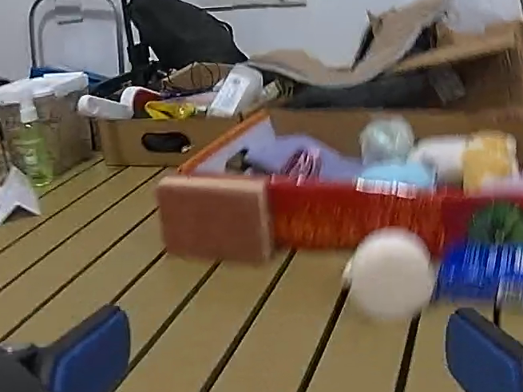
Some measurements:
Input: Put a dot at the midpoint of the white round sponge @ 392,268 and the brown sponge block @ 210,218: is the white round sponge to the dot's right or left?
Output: right
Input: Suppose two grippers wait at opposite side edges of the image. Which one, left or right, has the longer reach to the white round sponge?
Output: left
